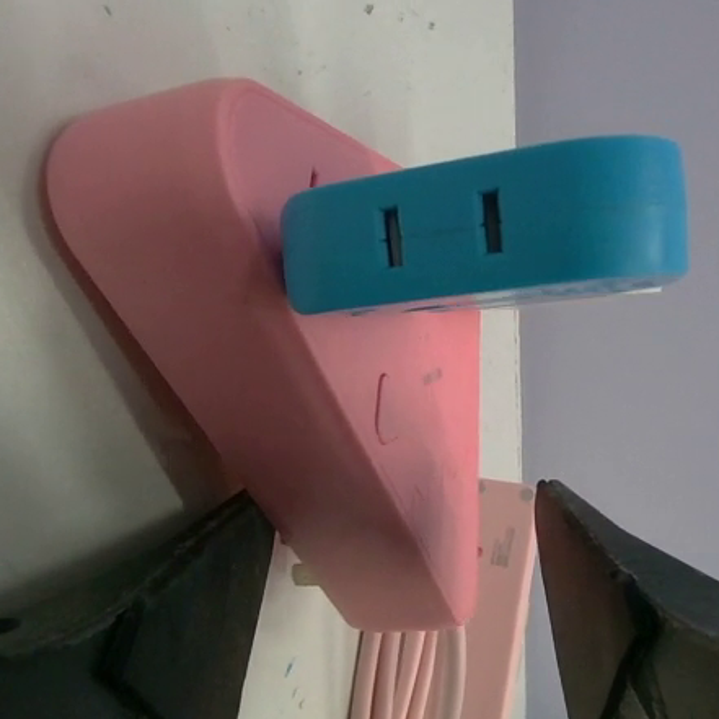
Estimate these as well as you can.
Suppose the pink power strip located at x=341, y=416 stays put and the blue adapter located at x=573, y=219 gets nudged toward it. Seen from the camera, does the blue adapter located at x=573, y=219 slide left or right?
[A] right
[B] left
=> B
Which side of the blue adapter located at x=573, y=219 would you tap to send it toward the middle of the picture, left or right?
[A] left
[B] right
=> B
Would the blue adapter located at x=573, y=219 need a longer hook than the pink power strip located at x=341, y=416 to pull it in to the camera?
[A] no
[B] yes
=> A
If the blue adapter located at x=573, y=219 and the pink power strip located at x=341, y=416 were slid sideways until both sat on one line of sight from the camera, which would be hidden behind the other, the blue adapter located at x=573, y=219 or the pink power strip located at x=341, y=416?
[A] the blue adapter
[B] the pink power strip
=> B
